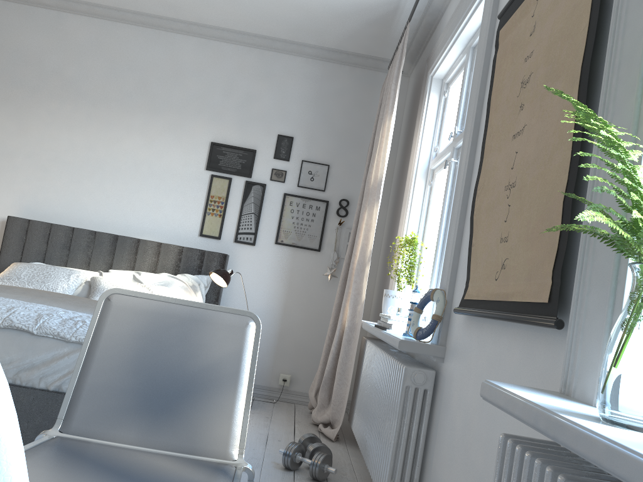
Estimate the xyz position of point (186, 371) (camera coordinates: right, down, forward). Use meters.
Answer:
(-0.33, 0.30, 1.38)

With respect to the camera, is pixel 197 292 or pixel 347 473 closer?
pixel 347 473

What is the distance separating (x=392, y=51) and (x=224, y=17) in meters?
1.31

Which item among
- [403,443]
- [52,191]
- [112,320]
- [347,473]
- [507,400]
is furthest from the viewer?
[52,191]

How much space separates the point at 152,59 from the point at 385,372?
330cm

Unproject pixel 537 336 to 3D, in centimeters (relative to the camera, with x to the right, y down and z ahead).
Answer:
(54, 21, 140)

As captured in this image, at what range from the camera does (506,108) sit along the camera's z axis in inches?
72.0

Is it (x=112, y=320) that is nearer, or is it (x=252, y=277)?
(x=112, y=320)

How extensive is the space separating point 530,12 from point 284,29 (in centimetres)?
285

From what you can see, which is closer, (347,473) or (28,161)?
(347,473)

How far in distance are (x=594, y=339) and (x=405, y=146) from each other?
3.21 metres

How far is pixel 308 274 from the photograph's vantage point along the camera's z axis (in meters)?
4.43

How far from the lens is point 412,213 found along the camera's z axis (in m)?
3.47

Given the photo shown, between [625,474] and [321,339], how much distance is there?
3772mm

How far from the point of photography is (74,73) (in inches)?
175

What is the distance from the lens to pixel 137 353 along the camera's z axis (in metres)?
1.38

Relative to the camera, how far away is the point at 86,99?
4448mm

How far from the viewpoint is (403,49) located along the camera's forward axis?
351 centimetres

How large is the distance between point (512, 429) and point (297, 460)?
151 centimetres

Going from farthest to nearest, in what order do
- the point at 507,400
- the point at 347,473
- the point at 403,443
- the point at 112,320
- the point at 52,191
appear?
the point at 52,191
the point at 347,473
the point at 403,443
the point at 112,320
the point at 507,400

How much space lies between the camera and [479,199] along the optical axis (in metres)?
1.94

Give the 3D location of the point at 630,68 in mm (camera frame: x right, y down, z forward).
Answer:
(636, -377, 1144)

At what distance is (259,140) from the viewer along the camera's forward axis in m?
4.49
